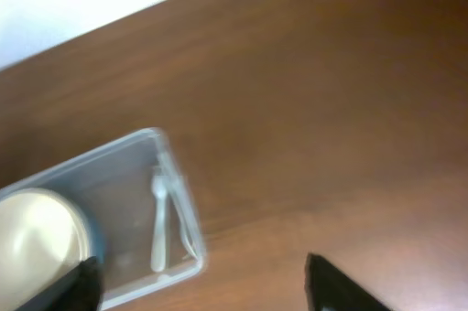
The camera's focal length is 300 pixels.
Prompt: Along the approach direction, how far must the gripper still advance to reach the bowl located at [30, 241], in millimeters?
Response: 283 mm.

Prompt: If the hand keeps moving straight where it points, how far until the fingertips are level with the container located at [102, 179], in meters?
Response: 0.347 m.

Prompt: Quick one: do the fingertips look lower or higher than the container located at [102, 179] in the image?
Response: Lower.

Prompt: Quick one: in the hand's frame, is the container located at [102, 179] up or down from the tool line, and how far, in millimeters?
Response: 149 mm down.

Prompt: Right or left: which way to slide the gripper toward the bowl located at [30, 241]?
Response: Left.

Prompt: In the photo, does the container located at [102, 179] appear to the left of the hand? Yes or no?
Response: Yes.

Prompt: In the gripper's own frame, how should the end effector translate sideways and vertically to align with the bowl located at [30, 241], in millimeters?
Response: 252 mm left and 222 mm down.

